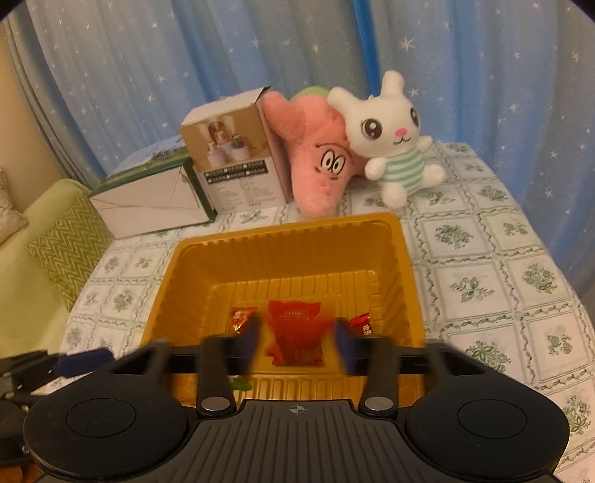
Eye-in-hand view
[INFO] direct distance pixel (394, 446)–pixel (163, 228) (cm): 54.6
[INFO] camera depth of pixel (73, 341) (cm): 36.0
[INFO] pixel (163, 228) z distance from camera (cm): 50.1
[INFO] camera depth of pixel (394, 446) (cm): 4.3
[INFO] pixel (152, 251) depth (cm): 46.8
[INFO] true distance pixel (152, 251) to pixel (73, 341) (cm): 23.4
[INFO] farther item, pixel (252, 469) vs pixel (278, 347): pixel (278, 347)
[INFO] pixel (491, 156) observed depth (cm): 52.4
